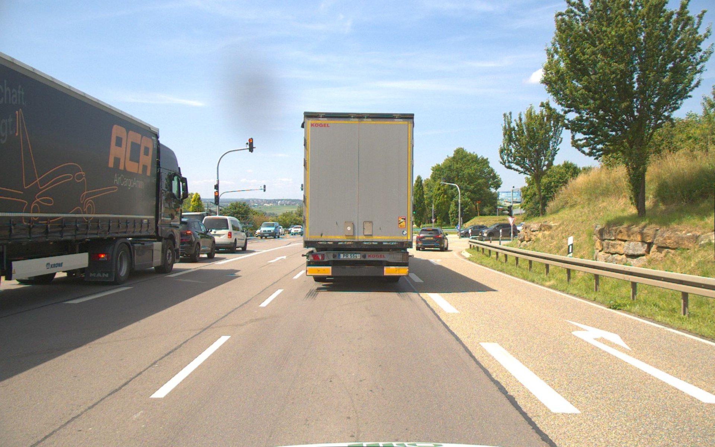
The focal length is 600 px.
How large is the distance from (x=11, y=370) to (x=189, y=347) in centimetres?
192

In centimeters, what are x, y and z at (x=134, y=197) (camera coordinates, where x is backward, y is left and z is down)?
(-1521, 578, -53)

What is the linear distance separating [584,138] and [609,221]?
9.52 feet

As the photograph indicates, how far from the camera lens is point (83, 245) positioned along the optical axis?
14227 millimetres

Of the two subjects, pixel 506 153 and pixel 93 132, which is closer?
pixel 93 132

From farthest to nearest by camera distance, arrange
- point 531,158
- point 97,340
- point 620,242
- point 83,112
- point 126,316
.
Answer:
1. point 531,158
2. point 620,242
3. point 83,112
4. point 126,316
5. point 97,340

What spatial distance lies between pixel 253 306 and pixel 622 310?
278 inches

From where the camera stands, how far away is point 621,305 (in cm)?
1186

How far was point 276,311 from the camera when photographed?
1050 centimetres

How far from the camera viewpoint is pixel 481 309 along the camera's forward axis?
11336mm

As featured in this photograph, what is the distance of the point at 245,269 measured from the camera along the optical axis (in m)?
20.4

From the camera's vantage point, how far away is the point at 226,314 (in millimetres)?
10353

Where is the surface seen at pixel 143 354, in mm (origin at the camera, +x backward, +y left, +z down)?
(-6948, 2537, 1481)

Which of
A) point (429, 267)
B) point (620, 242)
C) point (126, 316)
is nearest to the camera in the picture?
point (126, 316)

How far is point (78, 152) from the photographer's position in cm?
1204

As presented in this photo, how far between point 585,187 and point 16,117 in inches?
1012

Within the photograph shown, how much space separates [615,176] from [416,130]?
1414 cm

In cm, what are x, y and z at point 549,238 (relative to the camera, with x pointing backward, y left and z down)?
(-2682, -831, 82)

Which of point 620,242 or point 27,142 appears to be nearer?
point 27,142

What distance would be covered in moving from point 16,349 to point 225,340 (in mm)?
2456

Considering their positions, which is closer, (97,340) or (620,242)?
(97,340)

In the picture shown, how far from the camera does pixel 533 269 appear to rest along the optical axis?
2164 centimetres

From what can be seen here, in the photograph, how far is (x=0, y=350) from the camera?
7206 mm
